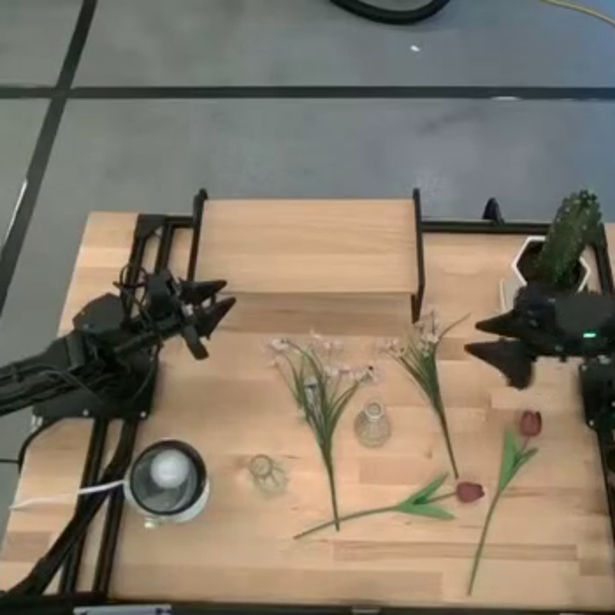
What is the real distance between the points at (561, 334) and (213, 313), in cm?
53.2
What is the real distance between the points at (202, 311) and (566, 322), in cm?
54.2
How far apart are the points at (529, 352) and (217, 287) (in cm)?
51.6
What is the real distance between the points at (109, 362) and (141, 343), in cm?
8.4
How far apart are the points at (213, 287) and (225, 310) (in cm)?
5.5
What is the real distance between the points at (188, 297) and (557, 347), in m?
0.591
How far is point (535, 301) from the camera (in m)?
0.773
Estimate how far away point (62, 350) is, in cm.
86.3
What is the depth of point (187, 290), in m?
0.929
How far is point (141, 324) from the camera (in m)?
0.878
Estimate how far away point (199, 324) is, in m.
0.873
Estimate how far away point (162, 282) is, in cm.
85.9
